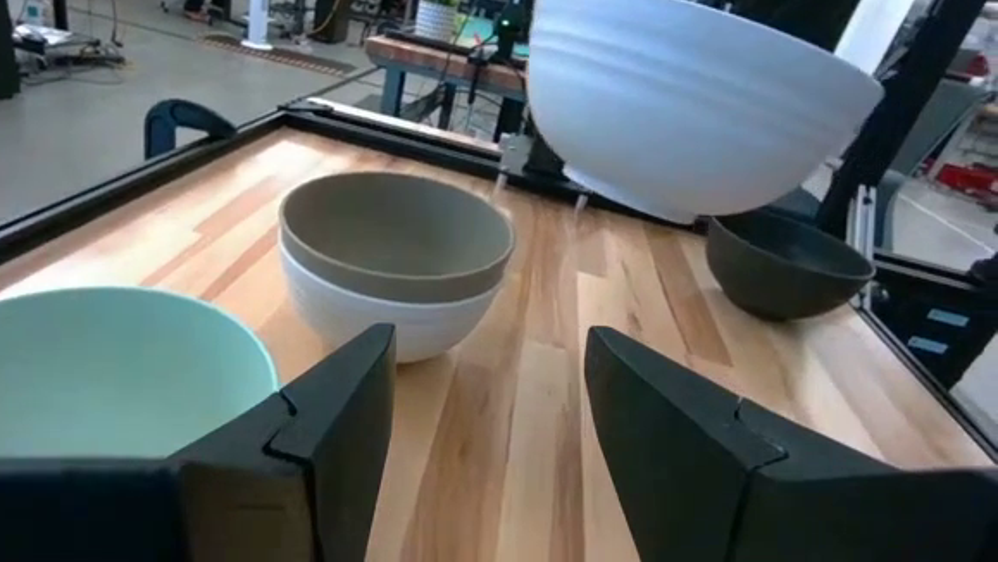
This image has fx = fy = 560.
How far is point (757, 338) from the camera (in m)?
0.512
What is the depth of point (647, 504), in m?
0.083
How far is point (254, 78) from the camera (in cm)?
447.2
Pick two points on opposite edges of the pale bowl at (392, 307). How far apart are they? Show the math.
True size: about 11.4 cm
Edge pixels: (289, 291), (471, 329)
Size in the image = sqrt((471 - 289)^2 + (329 - 291)^2) = 186 px
